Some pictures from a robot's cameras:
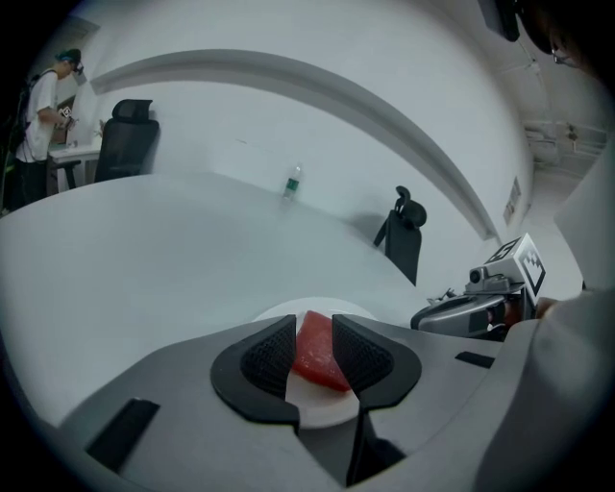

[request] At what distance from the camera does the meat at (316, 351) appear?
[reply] Approximately 10.9 cm
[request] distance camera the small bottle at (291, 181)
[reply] Approximately 76.4 cm
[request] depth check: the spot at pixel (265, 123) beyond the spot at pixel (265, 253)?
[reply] Yes
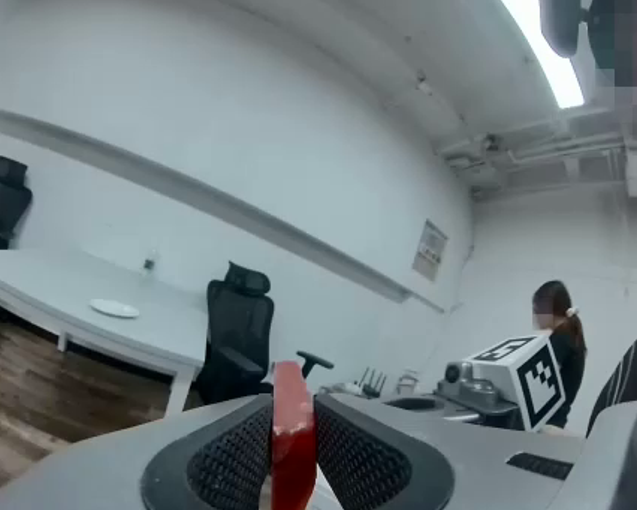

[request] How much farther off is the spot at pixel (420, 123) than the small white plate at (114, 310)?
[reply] Approximately 156.5 cm
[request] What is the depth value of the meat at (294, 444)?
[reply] Approximately 8.0 cm
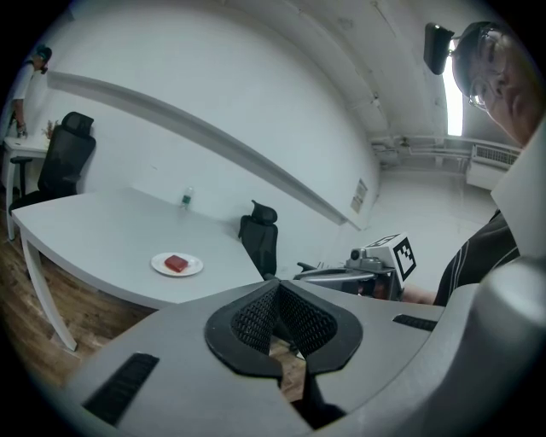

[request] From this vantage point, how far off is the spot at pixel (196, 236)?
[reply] Approximately 62.8 cm
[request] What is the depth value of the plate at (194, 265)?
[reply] Approximately 39.2 cm
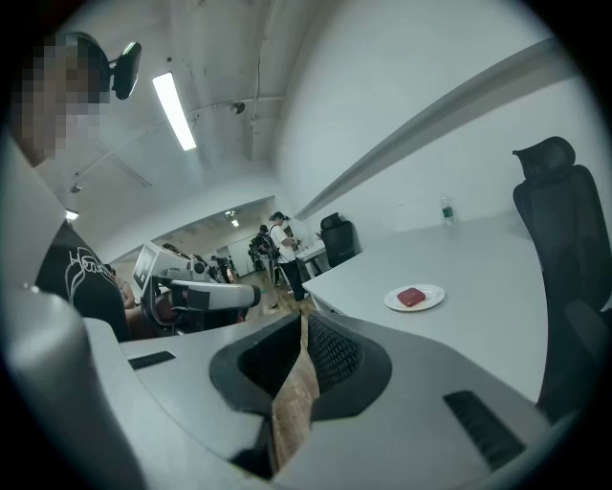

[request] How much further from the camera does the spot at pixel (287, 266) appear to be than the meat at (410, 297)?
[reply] Approximately 201.9 cm
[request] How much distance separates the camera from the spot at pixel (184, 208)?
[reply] Approximately 238.0 cm
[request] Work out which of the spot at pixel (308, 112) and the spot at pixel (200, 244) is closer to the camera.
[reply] The spot at pixel (308, 112)
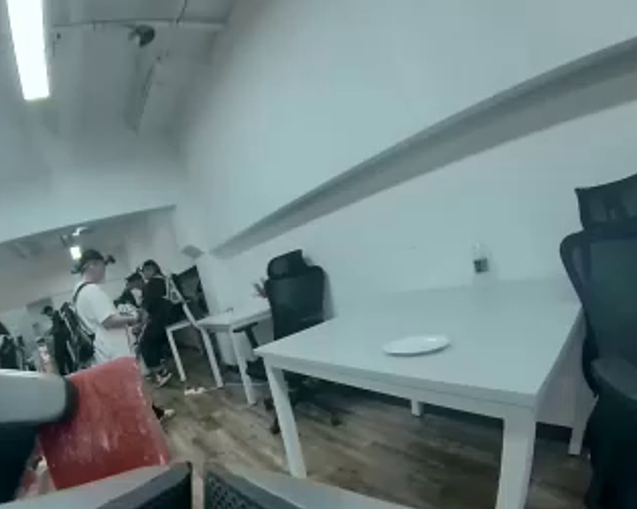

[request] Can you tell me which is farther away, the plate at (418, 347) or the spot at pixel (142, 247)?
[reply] The spot at pixel (142, 247)
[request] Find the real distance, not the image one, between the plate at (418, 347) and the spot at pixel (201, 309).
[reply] Approximately 337.0 cm
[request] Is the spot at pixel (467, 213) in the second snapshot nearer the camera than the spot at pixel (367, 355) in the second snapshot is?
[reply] No
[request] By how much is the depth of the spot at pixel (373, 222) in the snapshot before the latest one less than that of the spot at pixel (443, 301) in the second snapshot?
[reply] 93.7 cm
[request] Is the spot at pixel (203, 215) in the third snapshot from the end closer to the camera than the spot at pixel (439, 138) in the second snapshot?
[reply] Yes
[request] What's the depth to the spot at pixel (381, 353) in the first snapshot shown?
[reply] Approximately 5.9 cm
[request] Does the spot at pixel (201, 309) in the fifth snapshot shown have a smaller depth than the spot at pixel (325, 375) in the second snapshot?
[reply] No
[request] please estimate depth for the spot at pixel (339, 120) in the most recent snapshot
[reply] Approximately 174.4 cm
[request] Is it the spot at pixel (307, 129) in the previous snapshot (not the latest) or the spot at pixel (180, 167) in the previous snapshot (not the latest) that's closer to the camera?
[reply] The spot at pixel (307, 129) in the previous snapshot (not the latest)
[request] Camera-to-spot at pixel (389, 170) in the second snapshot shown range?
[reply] Approximately 198.6 cm
